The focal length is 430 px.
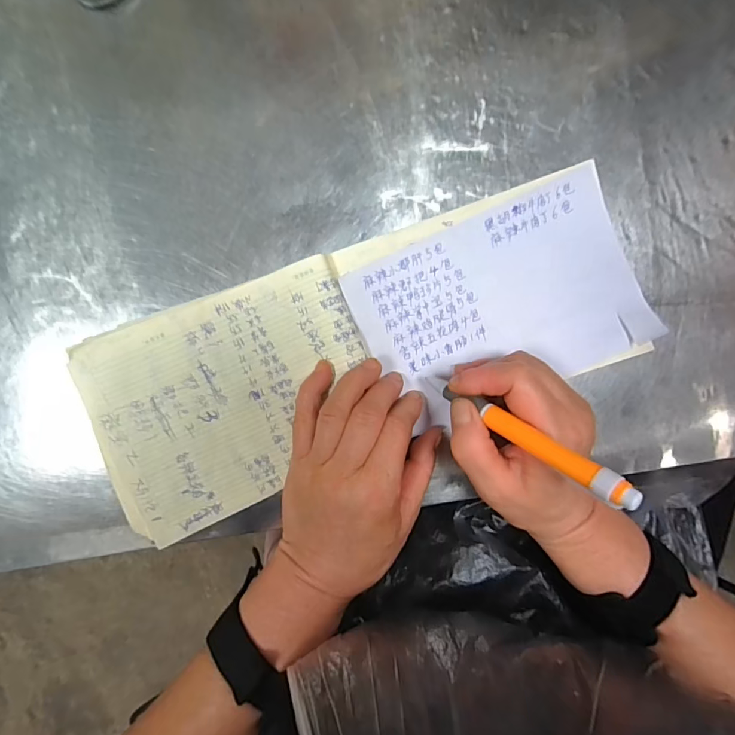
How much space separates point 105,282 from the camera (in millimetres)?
274

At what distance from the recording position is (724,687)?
231 millimetres

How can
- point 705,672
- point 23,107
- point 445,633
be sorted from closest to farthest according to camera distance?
1. point 445,633
2. point 705,672
3. point 23,107

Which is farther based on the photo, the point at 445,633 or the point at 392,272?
the point at 392,272

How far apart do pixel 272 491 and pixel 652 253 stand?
0.980 ft

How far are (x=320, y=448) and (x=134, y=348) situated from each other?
133mm

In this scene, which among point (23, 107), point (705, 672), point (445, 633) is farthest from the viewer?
point (23, 107)

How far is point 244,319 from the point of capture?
27.4cm

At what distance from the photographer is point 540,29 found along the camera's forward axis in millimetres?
282

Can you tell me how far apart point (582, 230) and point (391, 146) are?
5.38 inches

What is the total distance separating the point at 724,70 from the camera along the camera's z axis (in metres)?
0.288

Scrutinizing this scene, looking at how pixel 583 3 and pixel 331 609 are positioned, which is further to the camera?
pixel 583 3

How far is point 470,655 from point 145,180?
12.67 inches

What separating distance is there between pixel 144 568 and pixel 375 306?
97.8 cm

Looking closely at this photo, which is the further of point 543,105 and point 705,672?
point 543,105

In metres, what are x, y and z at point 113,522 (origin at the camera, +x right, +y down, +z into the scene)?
(-0.168, 0.103, 0.283)

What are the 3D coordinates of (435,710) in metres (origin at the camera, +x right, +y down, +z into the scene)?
(0.026, 0.131, 0.166)

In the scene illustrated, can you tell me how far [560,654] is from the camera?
0.683 ft

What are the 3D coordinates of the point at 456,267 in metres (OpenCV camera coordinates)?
(0.058, -0.065, 0.282)

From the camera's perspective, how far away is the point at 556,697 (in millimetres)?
185

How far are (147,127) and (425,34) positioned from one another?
0.621 feet

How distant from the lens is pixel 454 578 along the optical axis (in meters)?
0.272

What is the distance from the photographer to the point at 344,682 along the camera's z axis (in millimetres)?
184
